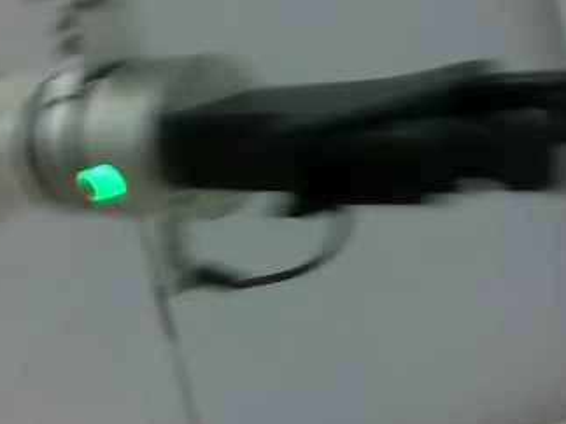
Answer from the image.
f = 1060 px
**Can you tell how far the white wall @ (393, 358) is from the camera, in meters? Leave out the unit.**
0.861

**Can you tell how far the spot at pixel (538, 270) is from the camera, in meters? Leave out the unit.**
0.883

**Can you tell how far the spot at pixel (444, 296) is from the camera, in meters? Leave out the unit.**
0.867

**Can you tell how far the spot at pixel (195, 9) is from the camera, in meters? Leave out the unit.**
0.810

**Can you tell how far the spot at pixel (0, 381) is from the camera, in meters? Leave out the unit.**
0.799

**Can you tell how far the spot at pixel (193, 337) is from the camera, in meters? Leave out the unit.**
0.826

